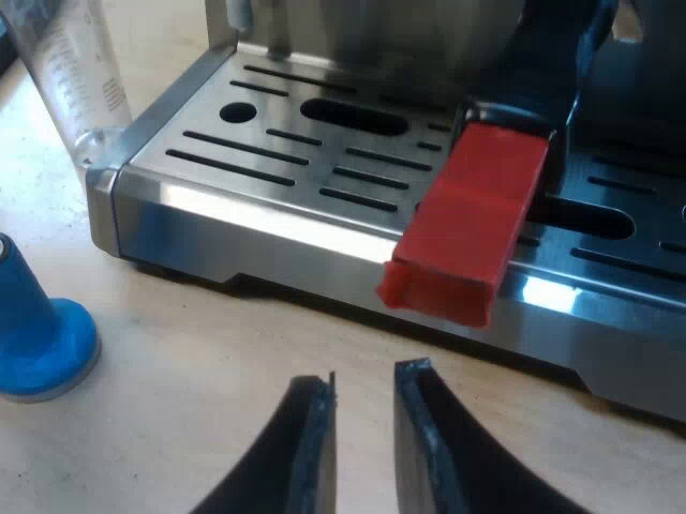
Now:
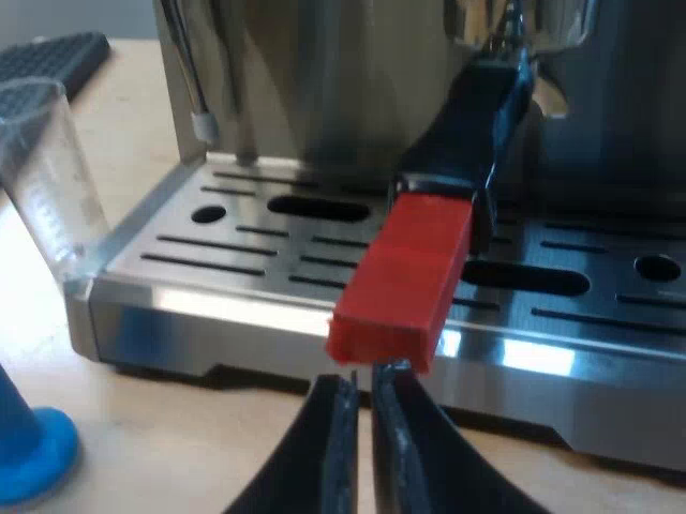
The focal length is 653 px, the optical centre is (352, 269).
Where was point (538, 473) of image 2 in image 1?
[553, 411]
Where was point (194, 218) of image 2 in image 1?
[222, 116]
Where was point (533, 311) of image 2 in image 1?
[572, 251]
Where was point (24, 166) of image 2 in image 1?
[45, 38]
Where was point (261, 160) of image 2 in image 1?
[294, 56]
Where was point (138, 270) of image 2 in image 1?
[163, 166]
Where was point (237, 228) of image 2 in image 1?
[268, 131]
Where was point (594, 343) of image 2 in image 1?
[633, 291]
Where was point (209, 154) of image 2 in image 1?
[240, 44]
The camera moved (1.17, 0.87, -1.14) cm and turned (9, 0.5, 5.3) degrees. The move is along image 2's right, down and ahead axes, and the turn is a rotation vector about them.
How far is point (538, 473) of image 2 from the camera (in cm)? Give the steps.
Same point in image 1: (553, 411)
Lens distortion: small
Corrected for the turn = (553, 411) rotated by (-9, -0.5, -5.3) degrees = (574, 502)
Shift in x = 574 - 538 = 36 px
Pixels from centre = 574 - 352 = 222 px
Depth = (focal length * move right - pixels from centre * move ahead) / shift = (653 * 1.17 - 222 * (-1.14)) / 36 = (764.01 - (-253.08)) / 36 = 1017.09 / 36 = 28.3 cm
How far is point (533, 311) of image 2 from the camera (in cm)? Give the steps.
Same point in image 1: (572, 251)
Lens distortion: small
Corrected for the turn = (572, 251) rotated by (-9, -0.5, -5.3) degrees = (569, 334)
Shift in x = 569 - 533 = 36 px
Pixels from centre = 569 - 352 = 217 px
Depth = (focal length * move right - pixels from centre * move ahead) / shift = (653 * 1.17 - 217 * (-1.14)) / 36 = (764.01 - (-247.38)) / 36 = 1011.39 / 36 = 28.1 cm
